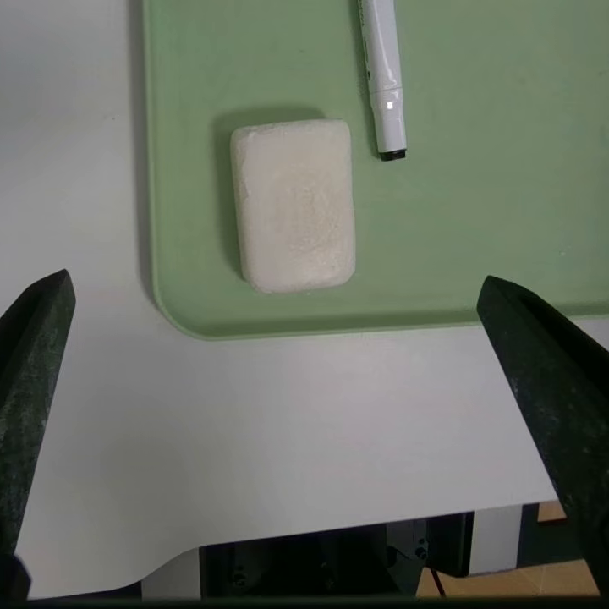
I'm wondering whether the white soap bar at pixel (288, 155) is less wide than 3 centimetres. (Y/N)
N

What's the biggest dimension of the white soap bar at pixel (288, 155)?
8.4 centimetres

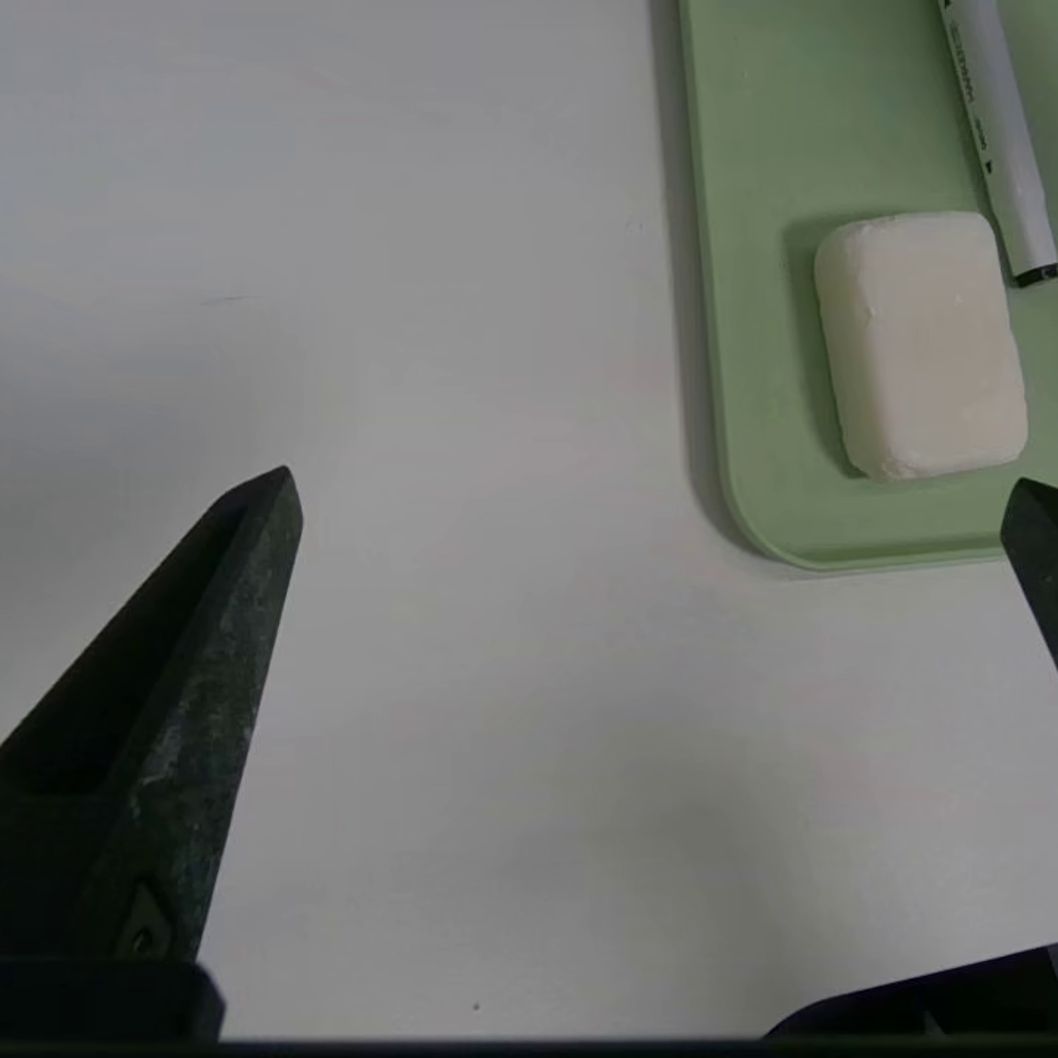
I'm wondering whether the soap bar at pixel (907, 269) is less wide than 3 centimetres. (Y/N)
N

